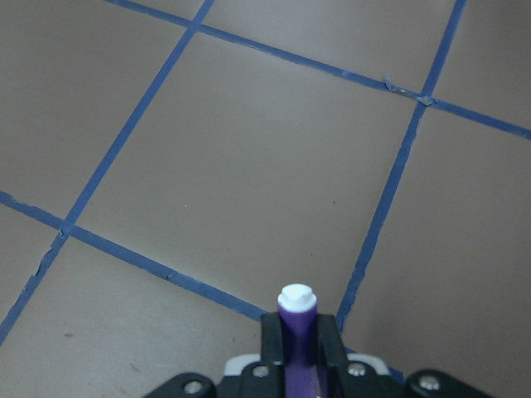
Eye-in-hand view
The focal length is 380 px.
in my own camera frame should I move up or down so I'm pointing straight at the purple pen
Up

